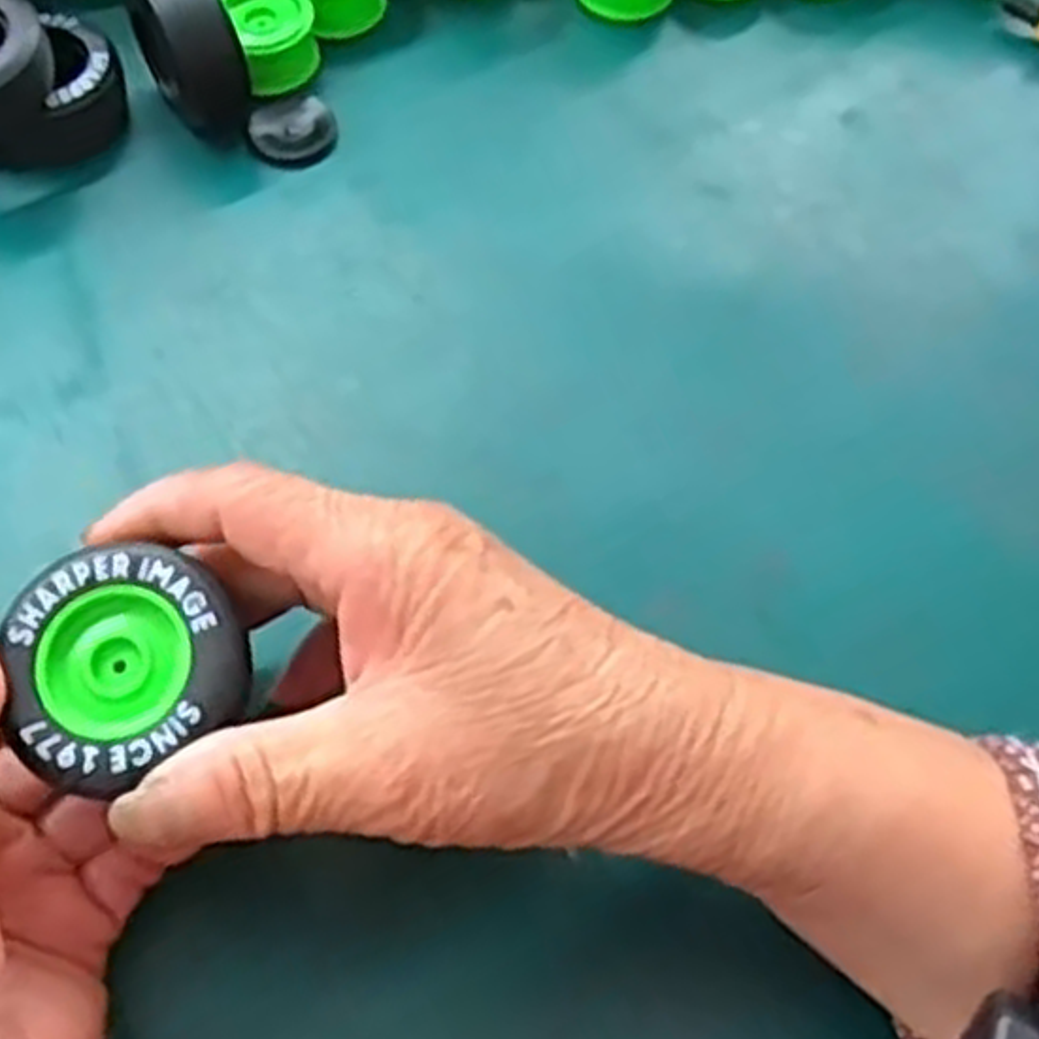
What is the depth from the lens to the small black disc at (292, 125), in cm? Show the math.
Edges: (246, 130), (338, 130)
Real size across the view: about 3.0 cm
Apparent size = 338 - 246 = 92 px
Focal length: about 1390 px
Depth = focal length * real size / apparent size = 1390 * 3.0 / 92 = 45.3 cm
